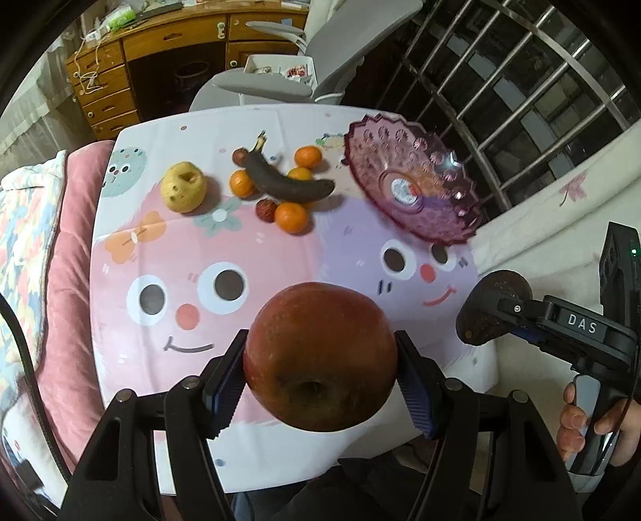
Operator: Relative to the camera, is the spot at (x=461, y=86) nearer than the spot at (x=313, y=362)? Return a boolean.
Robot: false
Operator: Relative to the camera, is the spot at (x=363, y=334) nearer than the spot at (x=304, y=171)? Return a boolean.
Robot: true
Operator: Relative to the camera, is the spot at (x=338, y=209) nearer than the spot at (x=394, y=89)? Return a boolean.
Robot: true
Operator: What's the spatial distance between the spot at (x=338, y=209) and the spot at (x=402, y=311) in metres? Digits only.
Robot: 0.183
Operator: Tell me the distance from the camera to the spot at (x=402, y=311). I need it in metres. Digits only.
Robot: 0.351
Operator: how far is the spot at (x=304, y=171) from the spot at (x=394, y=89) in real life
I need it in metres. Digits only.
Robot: 0.679
